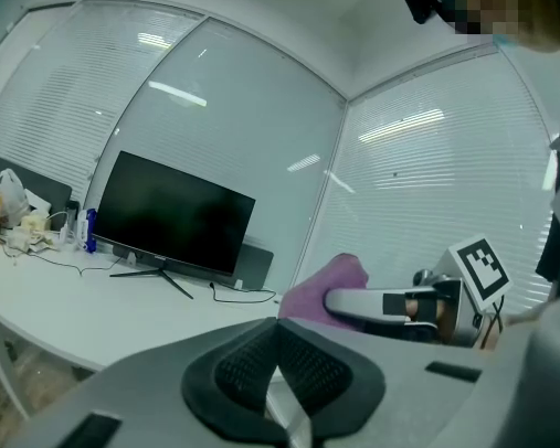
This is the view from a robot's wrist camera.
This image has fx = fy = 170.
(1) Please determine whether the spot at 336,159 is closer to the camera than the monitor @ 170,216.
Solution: no
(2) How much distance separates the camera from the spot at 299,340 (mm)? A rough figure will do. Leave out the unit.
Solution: 76
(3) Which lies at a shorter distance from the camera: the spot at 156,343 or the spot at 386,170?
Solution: spot at 156,343
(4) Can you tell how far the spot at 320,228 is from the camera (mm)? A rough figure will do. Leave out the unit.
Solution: 1035
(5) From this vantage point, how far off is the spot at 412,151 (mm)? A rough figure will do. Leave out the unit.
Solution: 658
